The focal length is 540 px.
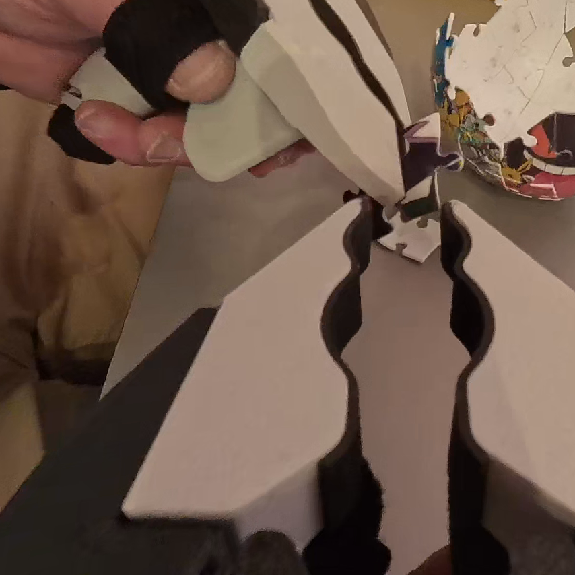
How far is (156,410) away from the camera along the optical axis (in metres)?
0.083

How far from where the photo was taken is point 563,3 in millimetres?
267

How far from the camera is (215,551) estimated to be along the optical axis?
0.066 m

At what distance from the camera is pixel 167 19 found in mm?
156

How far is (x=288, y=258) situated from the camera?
0.360ft

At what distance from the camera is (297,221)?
10.60 inches

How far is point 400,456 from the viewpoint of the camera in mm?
201

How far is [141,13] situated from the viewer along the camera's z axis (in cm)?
15.8
